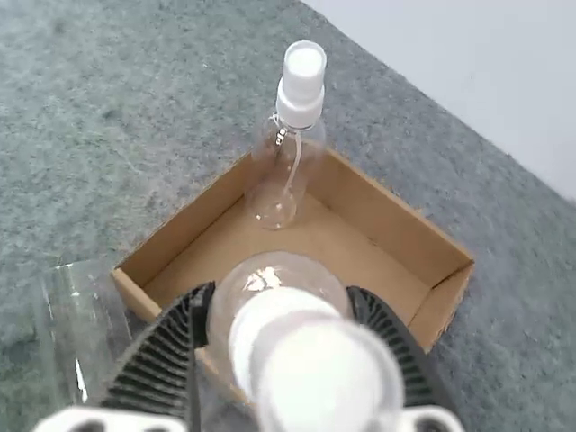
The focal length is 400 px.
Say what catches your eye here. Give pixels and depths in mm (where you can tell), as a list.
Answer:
- capped bottle (270, 292)
- cardboard box (409, 230): 278 mm

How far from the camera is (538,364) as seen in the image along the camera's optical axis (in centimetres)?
29.2

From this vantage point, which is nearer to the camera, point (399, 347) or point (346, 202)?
point (399, 347)

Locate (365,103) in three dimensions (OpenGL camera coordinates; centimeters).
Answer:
(6.6, 10.8, -38.9)

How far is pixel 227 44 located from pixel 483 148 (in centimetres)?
26.5

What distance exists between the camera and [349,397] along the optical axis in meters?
0.068

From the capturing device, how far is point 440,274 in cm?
28.4

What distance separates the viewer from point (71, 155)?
11.84 inches

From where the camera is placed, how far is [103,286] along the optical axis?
0.260 m

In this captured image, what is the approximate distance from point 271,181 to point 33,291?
0.161 m

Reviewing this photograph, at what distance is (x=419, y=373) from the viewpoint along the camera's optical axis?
9.0 cm

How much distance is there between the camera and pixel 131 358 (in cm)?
9.6

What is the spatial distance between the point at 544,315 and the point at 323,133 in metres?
0.228

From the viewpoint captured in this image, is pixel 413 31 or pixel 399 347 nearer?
pixel 399 347

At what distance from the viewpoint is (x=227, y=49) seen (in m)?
0.389

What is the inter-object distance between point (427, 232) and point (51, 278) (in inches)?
9.53

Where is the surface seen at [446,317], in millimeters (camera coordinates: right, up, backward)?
(85, -57, -230)

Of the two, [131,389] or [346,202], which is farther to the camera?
[346,202]
